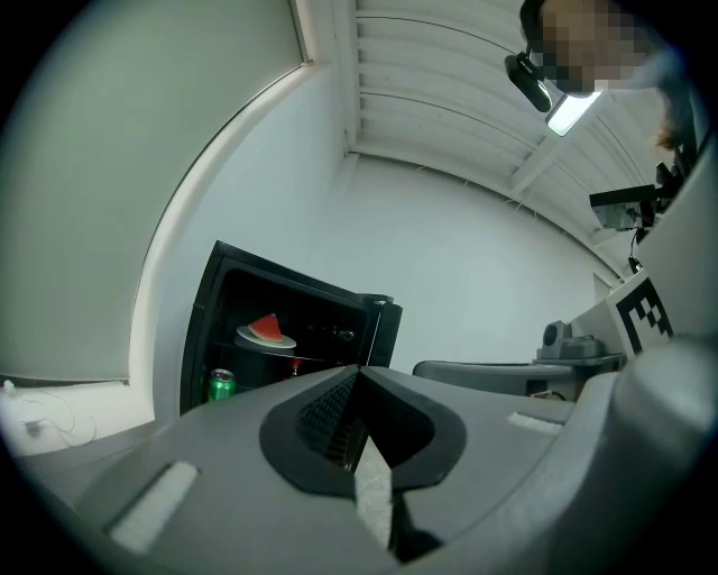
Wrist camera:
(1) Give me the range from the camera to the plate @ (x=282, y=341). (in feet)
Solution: 1.3
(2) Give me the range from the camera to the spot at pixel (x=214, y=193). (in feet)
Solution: 1.5
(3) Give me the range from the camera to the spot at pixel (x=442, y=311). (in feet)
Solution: 4.4
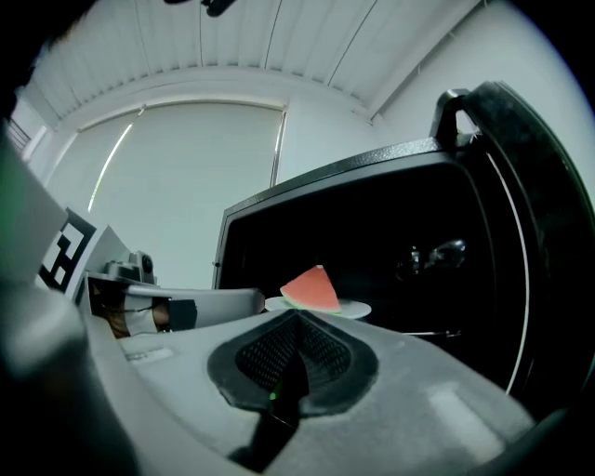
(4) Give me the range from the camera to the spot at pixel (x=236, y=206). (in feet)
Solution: 0.8
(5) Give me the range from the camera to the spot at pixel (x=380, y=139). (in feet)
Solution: 3.9
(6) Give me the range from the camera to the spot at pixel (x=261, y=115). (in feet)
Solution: 3.4
